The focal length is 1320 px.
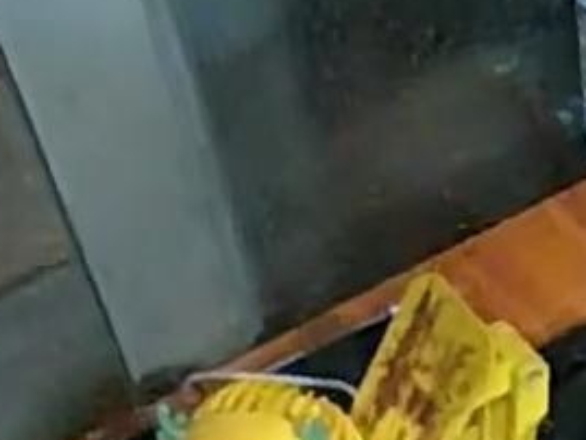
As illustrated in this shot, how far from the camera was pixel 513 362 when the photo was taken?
1.586ft

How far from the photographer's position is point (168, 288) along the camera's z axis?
3.508ft

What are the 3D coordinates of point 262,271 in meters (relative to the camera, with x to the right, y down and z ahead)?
(-0.023, 0.041, 1.080)

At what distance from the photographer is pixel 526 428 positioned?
0.491 m

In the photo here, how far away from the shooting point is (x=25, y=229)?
1.815 metres

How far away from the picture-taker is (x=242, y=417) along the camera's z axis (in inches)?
17.52

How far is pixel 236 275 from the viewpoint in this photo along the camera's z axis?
108.2 centimetres

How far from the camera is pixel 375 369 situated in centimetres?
50.1

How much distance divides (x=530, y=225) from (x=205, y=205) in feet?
1.251

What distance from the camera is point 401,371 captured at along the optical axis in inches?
19.16

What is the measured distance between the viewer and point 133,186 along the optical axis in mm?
984

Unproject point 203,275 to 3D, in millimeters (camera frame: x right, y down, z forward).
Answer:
(-69, 44, 1068)

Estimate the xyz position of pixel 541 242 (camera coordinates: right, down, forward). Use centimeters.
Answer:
(12.6, 1.2, 66.1)
